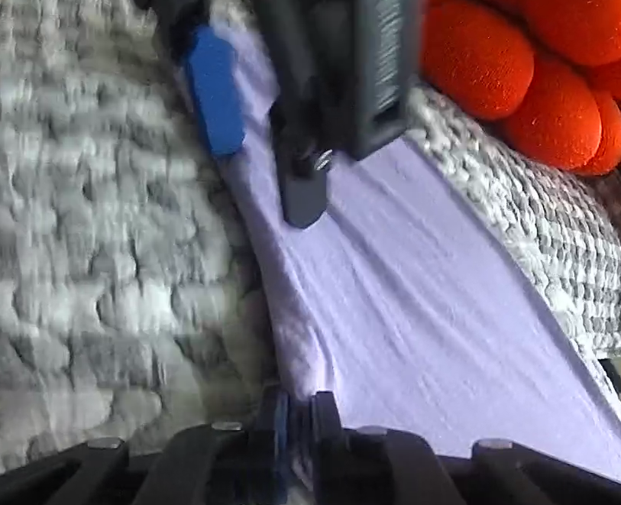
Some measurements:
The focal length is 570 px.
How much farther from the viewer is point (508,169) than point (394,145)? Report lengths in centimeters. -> 16.5 centimetres
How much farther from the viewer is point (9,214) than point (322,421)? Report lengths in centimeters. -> 4.2 centimetres
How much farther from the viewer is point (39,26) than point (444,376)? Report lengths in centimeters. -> 5.8 centimetres
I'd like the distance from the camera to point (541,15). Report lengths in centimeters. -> 48.1 centimetres
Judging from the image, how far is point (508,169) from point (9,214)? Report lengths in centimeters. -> 43.0 centimetres
